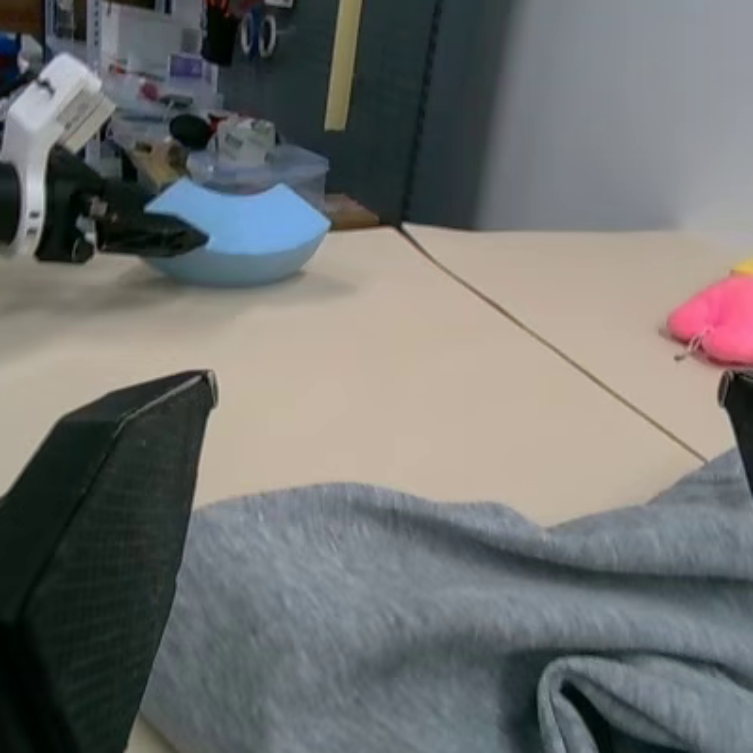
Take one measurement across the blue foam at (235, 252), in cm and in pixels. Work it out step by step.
Real size ≈ 6.5 cm
Endpoints: (234, 285), (239, 195)
Apparent size = √((239 - 234)² + (285 - 195)²) = 90 px
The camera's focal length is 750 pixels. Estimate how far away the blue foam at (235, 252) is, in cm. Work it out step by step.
Depth = focal length · real size / apparent size = 750 · 6.5 / 90 = 54.2 cm
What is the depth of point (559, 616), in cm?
22.2
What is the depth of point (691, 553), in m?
0.266
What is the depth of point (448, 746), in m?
0.202
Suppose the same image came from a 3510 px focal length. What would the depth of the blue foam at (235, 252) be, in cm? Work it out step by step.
Depth = focal length · real size / apparent size = 3510 · 6.5 / 90 = 253.5 cm
